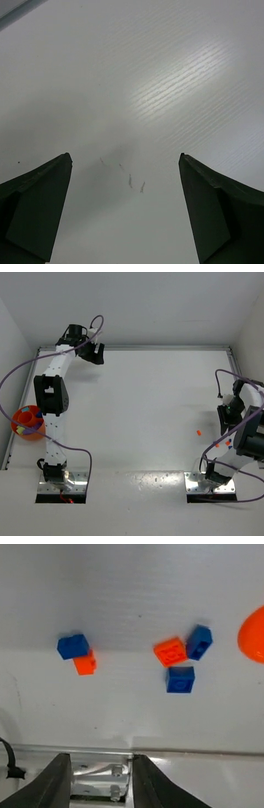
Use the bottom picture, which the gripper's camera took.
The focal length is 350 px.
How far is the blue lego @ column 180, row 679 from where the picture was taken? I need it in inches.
8.3 in
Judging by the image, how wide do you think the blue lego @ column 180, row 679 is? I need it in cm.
1.7 cm
